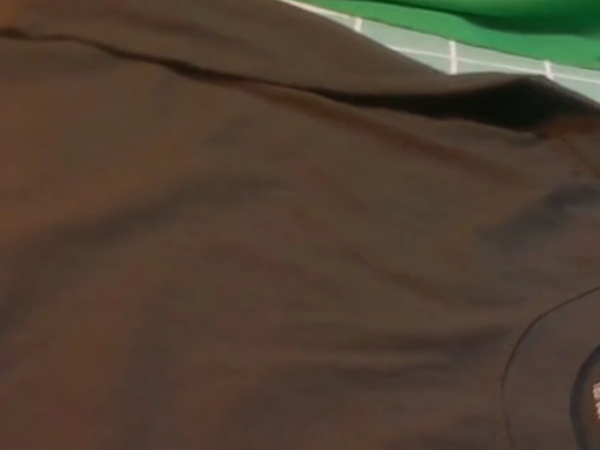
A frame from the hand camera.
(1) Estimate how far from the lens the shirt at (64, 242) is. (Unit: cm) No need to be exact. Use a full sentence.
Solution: In camera coordinates, the shirt at (64, 242) has a depth of 44 cm.
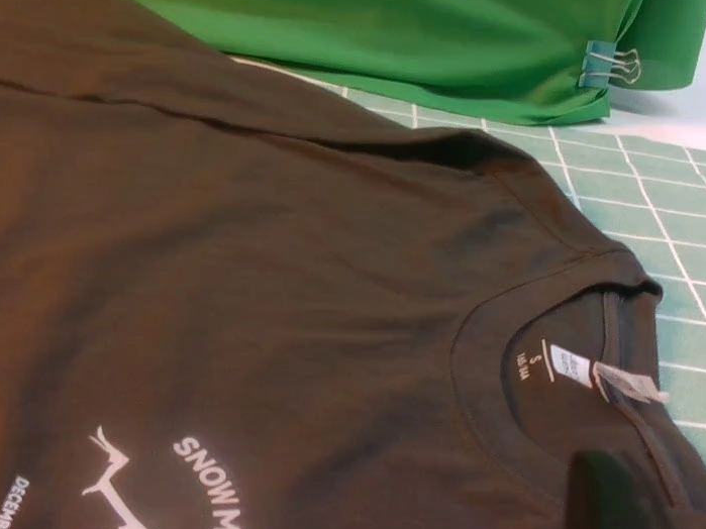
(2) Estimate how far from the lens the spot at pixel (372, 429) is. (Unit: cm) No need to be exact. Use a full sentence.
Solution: In camera coordinates, the spot at pixel (372, 429) has a depth of 36 cm.
